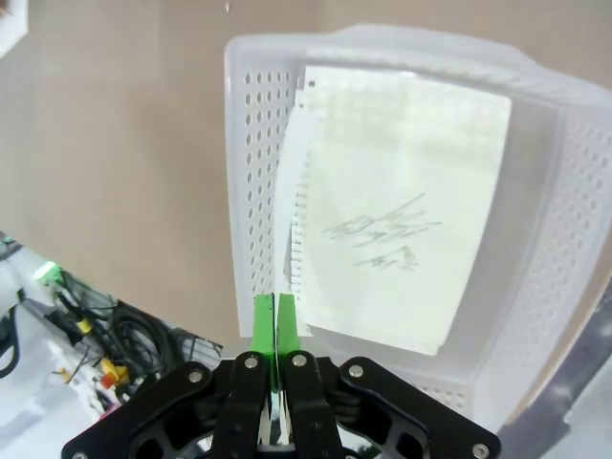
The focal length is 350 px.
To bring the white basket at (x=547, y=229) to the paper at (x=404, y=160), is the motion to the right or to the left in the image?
Left

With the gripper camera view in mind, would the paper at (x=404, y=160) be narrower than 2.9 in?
No

